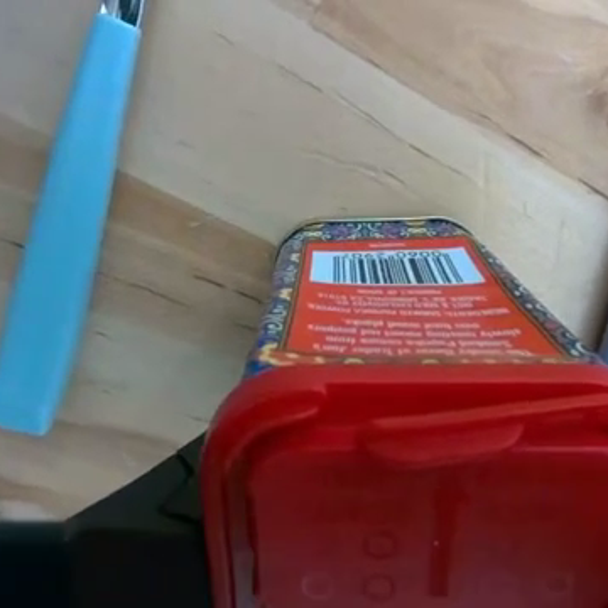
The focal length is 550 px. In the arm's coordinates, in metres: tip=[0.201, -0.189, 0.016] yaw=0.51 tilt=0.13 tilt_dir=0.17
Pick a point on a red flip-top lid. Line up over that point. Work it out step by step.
Red flip-top lid: pixel (416, 487)
Spot straight below the gripper: (370, 338)
Error right in the image ≈ -0.009 m (measured in the arm's xy plane; from this camera angle, the point appears right of the landing spot)
Error up in the image ≈ 0.023 m (measured in the arm's xy plane; from this camera angle, the point appears below the landing spot)
Image right, in the arm's axes = (cos(yaw), sin(yaw)) = (cos(0.51), sin(0.51)) = (0.873, 0.488)
Image up, in the arm's axes = (-sin(yaw), cos(yaw)) = (-0.488, 0.873)
Move = error right · image right + error up · image up = -0.009 · (0.873, 0.488) + 0.023 · (-0.488, 0.873) = (-0.019, 0.016) m
Target = tip + move = (0.201, -0.189) + (-0.019, 0.016) = (0.182, -0.173) m
Length of the move = √((-0.019)² + 0.016²) = 0.025 m
Lined up to begin with (within 0.02 m)? 0.025 ≥ 0.02, so no
